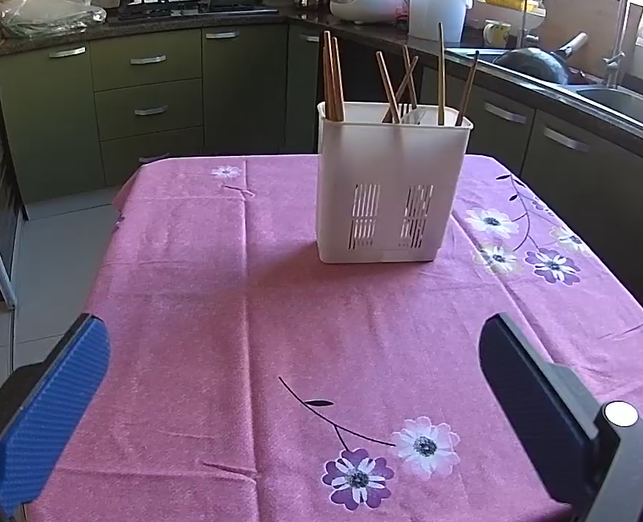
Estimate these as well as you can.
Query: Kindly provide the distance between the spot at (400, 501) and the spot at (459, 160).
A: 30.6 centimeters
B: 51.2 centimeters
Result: A
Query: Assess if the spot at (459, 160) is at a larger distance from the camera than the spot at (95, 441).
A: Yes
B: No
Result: A
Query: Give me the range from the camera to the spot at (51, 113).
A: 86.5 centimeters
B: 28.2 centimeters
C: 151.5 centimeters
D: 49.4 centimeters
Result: C
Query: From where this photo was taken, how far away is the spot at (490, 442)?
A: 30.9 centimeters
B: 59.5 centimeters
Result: A
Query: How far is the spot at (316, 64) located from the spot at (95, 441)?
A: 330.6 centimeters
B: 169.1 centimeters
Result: B
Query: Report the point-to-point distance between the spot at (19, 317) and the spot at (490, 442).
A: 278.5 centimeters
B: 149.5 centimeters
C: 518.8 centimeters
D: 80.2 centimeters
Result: B
